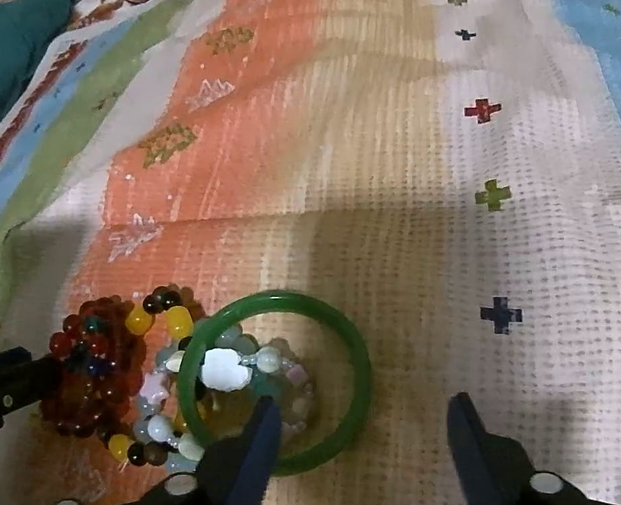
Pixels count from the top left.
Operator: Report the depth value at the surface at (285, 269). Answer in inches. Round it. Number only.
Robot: 7
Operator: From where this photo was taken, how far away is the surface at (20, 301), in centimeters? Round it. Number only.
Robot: 24
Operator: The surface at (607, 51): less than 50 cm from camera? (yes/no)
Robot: Yes
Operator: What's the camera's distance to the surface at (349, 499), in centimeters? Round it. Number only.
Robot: 12
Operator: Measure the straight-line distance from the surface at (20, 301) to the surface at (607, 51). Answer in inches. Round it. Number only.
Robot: 17
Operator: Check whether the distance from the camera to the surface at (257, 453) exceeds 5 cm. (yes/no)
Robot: Yes
